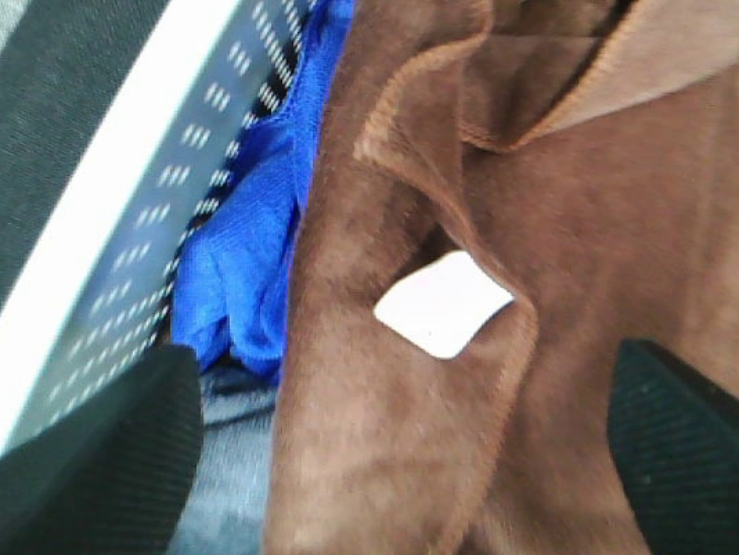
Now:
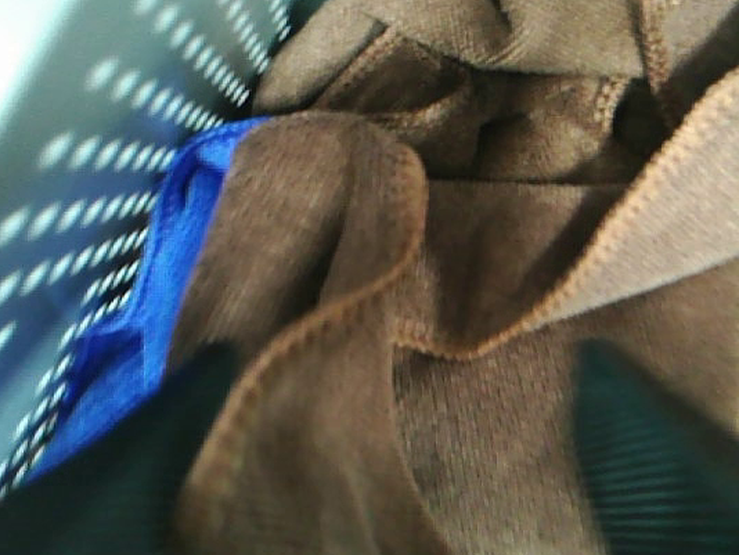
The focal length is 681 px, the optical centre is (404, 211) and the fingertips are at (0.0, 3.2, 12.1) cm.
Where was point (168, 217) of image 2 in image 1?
[312, 44]
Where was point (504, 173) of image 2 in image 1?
[538, 33]
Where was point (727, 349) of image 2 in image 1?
[695, 154]
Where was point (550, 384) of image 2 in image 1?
[567, 172]
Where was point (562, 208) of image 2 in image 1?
[578, 51]
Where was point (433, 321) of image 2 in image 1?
[487, 127]
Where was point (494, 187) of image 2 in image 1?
[531, 38]
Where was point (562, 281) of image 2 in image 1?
[577, 86]
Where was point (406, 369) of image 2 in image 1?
[467, 159]
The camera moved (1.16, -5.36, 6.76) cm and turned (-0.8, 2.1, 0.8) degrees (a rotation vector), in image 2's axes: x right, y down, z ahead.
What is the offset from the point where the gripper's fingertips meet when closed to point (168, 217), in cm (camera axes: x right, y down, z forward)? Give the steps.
Same point in image 1: (312, 44)
Lens distortion: small
Corrected for the turn = (312, 44) rotated by (0.8, -2.1, -0.8) degrees = (284, 34)
Parallax in y = 34 - 217 = -183 px
Pixels from centre = 34 - 211 = -177 px
Depth = (focal length × move down - pixels from centre × move ahead) / parallax = (681 × (-5.36) - (-177) × 6.76) / (-183) = (-3650.16 - (-1196.52)) / (-183) = -2453.64 / (-183) = 13.4 cm
Right of the camera = (x - centre x) × depth / focal length = (168 - 404) × 13.4 / 681 = -4.6 cm
Down from the camera = (y - centre y) × depth / focal length = (217 - 211) × 13.4 / 681 = 0.1 cm
Offset = (right, down, depth) - fingertips = (-4.6, 0.1, 13.4) - (0.0, 3.2, 12.1) = (-4.6, -3.1, 1.3) cm
Would closing now pinch that exact spot? no
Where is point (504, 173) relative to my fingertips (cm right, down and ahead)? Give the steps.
Same point in image 1: (538, 33)
Lens distortion: small
Corrected for the turn = (538, 33) rotated by (0.8, -2.1, -0.8) degrees = (510, 22)
Parallax in y = 22 - 173 = -151 px
Pixels from centre = 22 - 211 = -189 px
Depth = (focal length × move down - pixels from centre × move ahead) / parallax = (681 × (-5.36) - (-189) × 6.76) / (-151) = (-3650.16 - (-1277.64)) / (-151) = -2372.52 / (-151) = 15.7 cm
Right of the camera = (x - centre x) × depth / focal length = (504 - 404) × 15.7 / 681 = 2.3 cm
Down from the camera = (y - centre y) × depth / focal length = (173 - 211) × 15.7 / 681 = -0.9 cm
Offset = (right, down, depth) - fingertips = (2.3, -0.9, 15.7) - (0.0, 3.2, 12.1) = (2.3, -4.1, 3.6) cm
Would closing now pinch that exact spot? no
